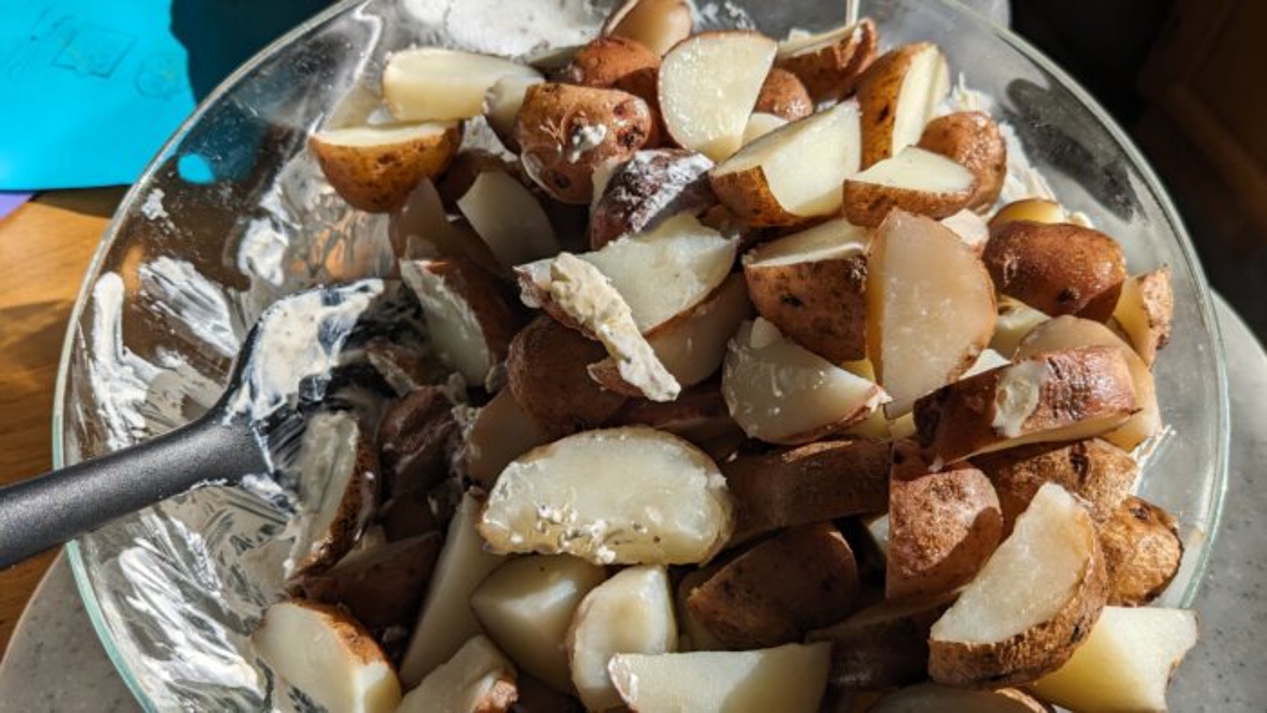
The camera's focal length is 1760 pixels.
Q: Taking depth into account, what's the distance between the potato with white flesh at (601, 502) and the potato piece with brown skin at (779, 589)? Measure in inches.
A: 1.7 inches
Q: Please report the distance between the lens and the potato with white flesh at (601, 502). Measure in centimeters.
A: 39.5 centimeters
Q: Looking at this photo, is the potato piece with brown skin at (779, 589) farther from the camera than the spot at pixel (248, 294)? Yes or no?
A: No
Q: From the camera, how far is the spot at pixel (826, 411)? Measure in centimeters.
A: 39.4 centimeters
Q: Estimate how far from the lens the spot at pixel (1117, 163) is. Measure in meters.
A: 0.493 meters
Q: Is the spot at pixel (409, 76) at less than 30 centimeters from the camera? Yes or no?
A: No
